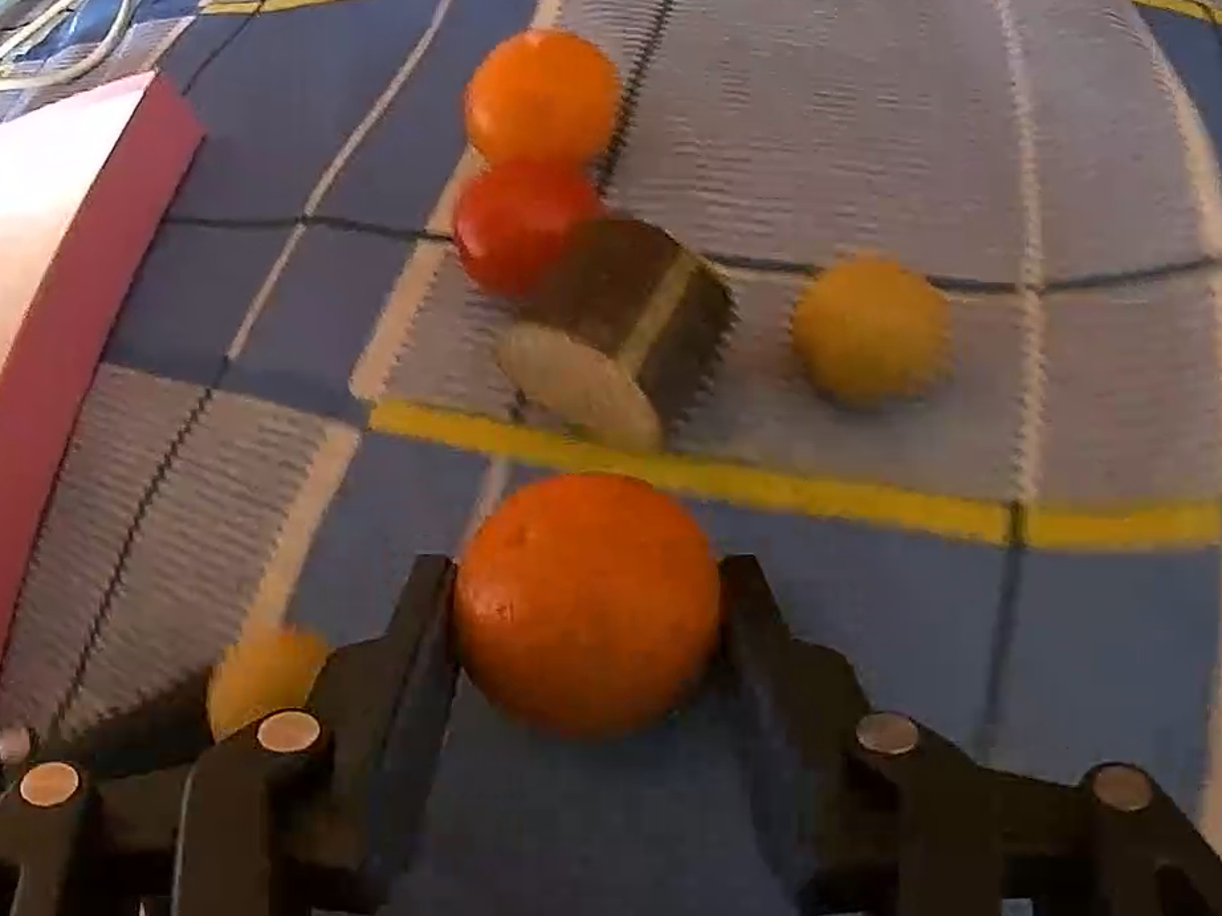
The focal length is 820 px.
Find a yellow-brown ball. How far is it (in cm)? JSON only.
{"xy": [871, 330], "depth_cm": 12.7}
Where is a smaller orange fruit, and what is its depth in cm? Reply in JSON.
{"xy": [540, 96], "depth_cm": 17.0}
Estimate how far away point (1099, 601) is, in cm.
10.5
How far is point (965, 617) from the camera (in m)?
0.114
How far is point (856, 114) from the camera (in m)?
0.174
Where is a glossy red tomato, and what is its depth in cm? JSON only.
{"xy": [526, 224], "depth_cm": 15.8}
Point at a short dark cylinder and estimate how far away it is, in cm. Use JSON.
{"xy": [623, 337], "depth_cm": 12.4}
